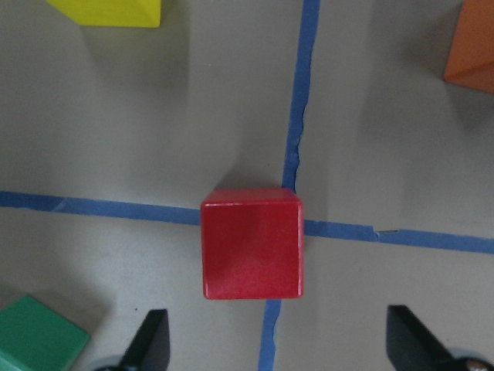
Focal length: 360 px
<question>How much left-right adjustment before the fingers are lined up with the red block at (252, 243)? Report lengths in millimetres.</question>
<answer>left 10mm</answer>
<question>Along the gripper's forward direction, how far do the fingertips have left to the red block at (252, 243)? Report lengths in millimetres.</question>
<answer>15mm</answer>
